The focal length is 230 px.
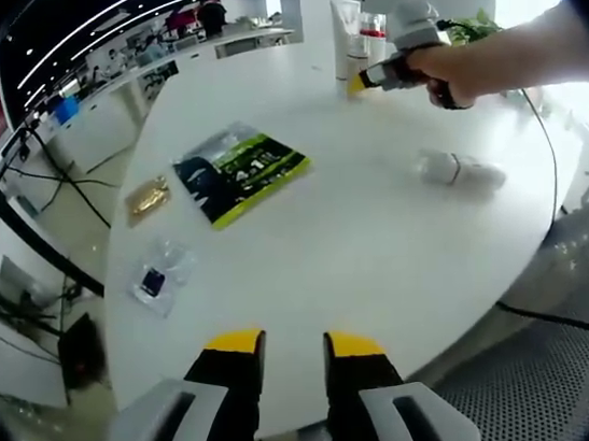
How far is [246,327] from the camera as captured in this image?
142 mm

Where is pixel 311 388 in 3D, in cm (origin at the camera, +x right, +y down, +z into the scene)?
(1.1, 10.5, 11.4)

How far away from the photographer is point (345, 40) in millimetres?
272

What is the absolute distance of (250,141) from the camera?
27.4 cm

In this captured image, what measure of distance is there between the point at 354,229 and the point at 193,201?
0.163 meters

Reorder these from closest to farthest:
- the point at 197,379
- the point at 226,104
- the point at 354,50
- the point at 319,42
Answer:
the point at 197,379 < the point at 354,50 < the point at 226,104 < the point at 319,42

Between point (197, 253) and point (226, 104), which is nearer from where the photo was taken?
point (197, 253)

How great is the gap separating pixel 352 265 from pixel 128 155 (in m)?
2.641

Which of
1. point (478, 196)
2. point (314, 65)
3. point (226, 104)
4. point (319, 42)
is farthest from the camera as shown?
point (319, 42)

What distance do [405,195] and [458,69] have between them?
16.2 centimetres

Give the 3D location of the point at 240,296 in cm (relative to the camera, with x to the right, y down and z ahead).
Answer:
(-3.9, 5.5, 15.7)

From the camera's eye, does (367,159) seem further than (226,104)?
No

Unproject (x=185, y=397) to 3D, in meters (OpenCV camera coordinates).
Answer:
(-0.035, 0.056, 0.050)

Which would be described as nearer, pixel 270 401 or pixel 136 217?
pixel 270 401

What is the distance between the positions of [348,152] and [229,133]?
16.5cm

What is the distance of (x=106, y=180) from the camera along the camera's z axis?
1.702 m

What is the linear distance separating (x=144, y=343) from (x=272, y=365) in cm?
10.8

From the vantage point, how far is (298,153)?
0.242 m

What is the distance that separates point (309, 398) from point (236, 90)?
522mm

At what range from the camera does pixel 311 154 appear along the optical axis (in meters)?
0.249

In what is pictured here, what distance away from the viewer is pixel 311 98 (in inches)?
13.86

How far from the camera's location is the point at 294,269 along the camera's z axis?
0.546 feet

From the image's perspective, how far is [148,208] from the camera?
0.227 metres
